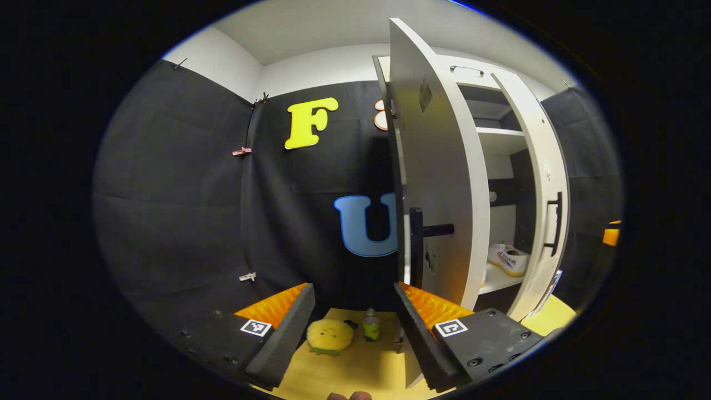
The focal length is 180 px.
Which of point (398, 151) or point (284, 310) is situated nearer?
point (284, 310)

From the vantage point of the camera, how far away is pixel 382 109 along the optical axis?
2.544ft

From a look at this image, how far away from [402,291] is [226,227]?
0.795 meters

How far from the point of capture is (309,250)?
0.791 m

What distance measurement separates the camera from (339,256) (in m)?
0.780

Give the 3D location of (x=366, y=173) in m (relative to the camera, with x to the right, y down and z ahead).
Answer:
(0.049, -0.142, 0.778)

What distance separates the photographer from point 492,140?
383 millimetres

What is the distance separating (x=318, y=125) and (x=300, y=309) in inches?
35.20

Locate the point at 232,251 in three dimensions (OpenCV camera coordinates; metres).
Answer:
(-0.554, 0.257, 0.632)

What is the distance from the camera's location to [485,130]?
33.6 centimetres

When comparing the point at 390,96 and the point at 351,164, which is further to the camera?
the point at 351,164

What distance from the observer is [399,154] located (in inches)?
14.05

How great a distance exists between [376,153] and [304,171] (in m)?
0.351

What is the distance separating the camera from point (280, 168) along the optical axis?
0.816 metres

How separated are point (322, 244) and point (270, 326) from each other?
2.450 ft

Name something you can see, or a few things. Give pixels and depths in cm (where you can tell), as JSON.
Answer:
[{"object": "yellow plush toy", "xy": [330, 336]}, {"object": "shoe cabinet", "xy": [489, 134], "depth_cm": 34.3}, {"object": "small bottle", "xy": [371, 325], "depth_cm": 48.8}, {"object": "floor", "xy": [355, 366]}]

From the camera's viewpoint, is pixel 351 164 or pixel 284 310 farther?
pixel 351 164

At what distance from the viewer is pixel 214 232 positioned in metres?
0.560
